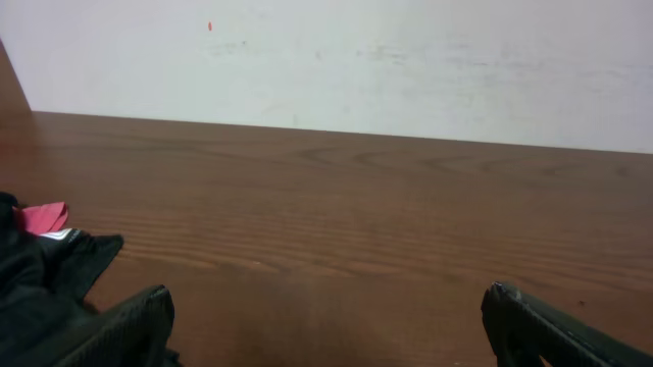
<question>Is the gap between the fingertips and the black garment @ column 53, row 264 smaller than 100 millimeters?</question>
<answer>no</answer>
